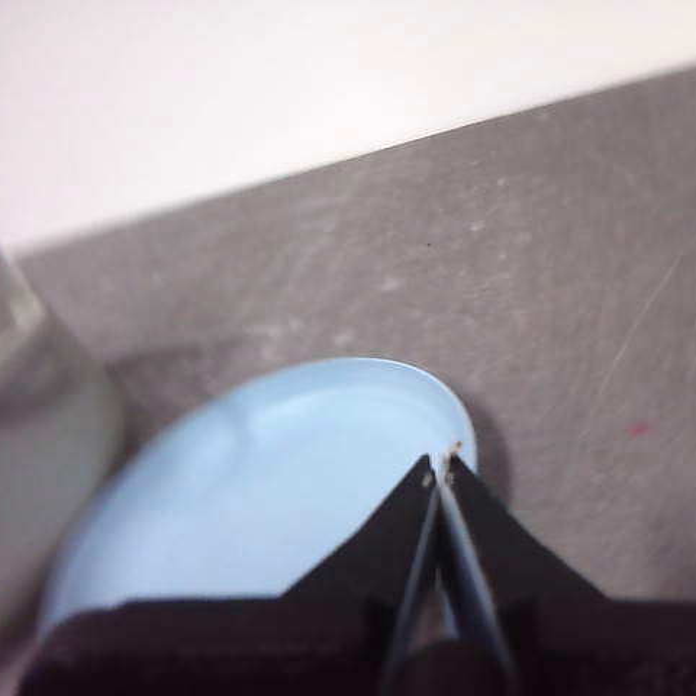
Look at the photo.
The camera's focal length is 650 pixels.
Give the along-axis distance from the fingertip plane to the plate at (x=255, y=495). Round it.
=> Roughly 17 cm.
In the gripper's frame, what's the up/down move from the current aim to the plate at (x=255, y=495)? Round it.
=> Down by 12 cm.
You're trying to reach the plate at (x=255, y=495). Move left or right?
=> Left.
